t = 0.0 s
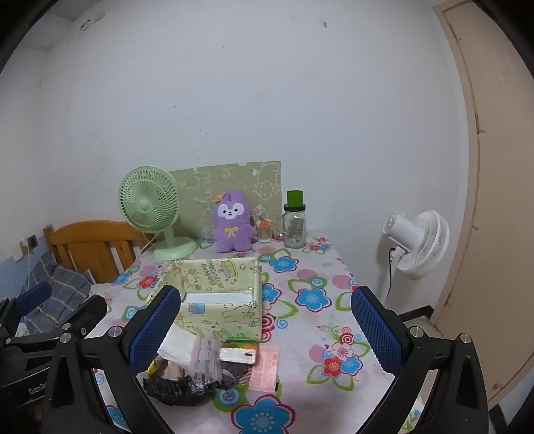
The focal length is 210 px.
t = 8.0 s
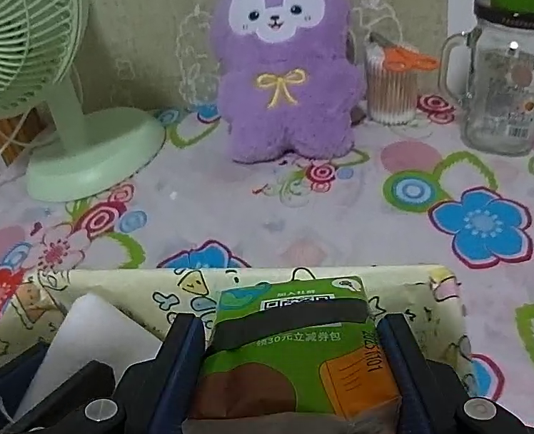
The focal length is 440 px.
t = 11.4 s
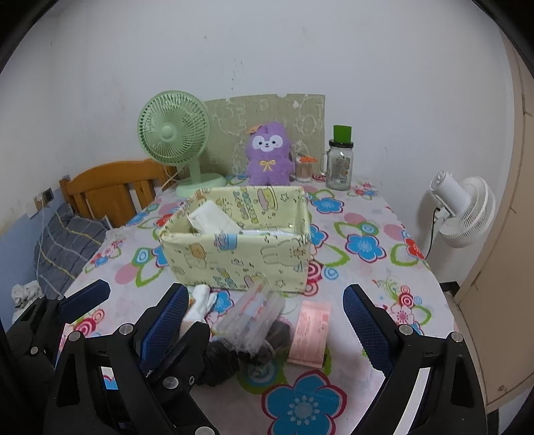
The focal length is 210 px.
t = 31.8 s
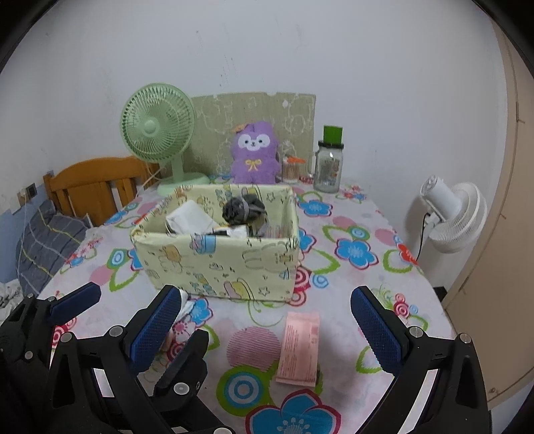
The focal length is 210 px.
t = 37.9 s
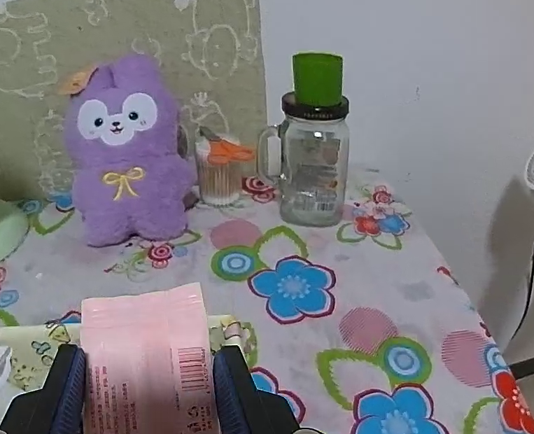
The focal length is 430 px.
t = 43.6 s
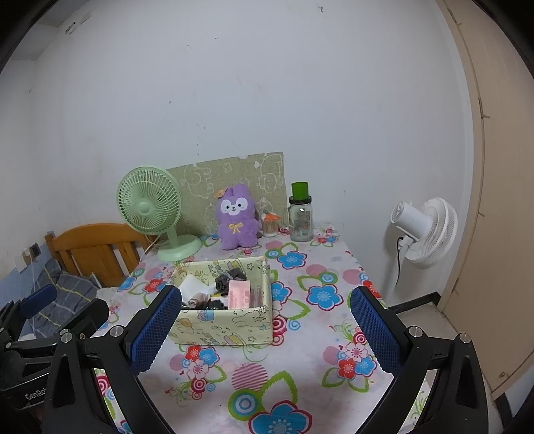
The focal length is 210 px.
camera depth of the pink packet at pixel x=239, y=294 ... 35.7 cm
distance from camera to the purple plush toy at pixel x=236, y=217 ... 65.4 cm
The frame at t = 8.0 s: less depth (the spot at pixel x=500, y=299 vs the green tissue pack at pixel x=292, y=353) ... the green tissue pack at pixel x=292, y=353
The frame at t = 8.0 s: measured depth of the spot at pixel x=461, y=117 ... 43.5 cm
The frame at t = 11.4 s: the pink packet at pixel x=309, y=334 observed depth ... 21.3 cm
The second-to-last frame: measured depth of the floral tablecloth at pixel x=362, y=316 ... 37.8 cm
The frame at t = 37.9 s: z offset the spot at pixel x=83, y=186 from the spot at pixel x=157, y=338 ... 32.2 cm
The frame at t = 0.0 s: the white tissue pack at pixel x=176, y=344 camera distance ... 27.4 cm
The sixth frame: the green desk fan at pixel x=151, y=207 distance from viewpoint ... 51.5 cm
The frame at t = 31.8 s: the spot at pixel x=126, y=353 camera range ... 5.5 cm
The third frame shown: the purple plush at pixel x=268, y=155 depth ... 56.5 cm
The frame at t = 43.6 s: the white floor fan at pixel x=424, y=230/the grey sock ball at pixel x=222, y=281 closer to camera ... the grey sock ball
